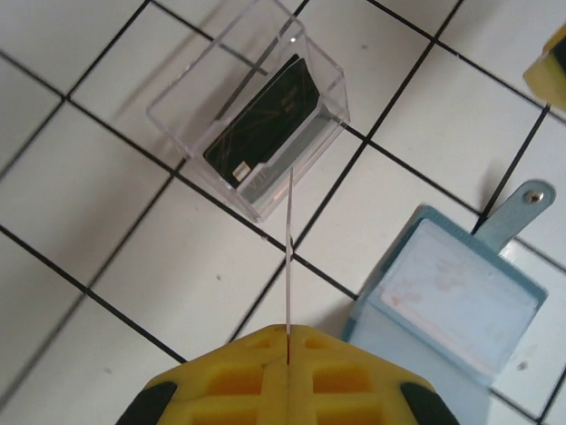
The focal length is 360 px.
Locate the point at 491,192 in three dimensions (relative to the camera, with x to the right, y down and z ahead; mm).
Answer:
(152, -15, 261)

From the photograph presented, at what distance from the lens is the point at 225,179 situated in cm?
22.4

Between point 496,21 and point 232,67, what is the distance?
8.33 inches

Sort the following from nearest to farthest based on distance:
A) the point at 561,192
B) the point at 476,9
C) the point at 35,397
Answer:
1. the point at 35,397
2. the point at 561,192
3. the point at 476,9

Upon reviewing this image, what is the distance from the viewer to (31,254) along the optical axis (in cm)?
24.4

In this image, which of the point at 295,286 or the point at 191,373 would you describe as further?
the point at 295,286

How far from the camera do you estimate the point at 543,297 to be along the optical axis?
0.810 ft

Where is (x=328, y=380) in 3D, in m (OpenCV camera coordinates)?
(0.009, 0.034, 0.072)

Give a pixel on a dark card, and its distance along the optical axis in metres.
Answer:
(263, 115), 0.221 metres

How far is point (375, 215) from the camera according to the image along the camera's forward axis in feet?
0.840

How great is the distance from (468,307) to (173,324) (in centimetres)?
19.8

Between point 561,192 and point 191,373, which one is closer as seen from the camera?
point 191,373

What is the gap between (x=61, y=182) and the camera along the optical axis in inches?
9.91

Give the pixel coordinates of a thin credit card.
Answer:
[288,252]

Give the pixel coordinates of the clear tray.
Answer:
(187, 112)

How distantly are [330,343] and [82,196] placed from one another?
233mm

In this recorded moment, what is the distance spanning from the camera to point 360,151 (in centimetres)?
26.3

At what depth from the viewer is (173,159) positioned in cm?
25.7

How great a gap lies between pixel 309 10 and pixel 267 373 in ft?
0.933

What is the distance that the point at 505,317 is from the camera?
0.787ft
